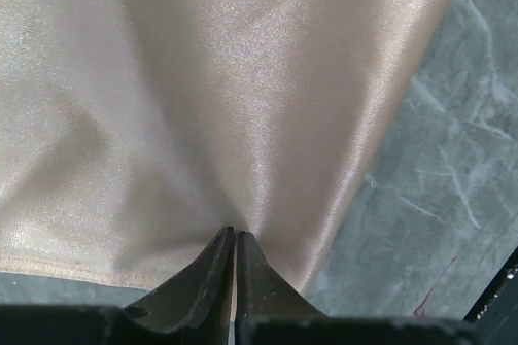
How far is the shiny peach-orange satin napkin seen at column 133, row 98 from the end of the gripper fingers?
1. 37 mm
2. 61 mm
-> 2. 61 mm
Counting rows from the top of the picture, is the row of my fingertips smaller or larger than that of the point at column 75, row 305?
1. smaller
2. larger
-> 1. smaller
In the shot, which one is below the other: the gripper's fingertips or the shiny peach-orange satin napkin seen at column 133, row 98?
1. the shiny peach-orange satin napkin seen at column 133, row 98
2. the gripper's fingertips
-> 2. the gripper's fingertips
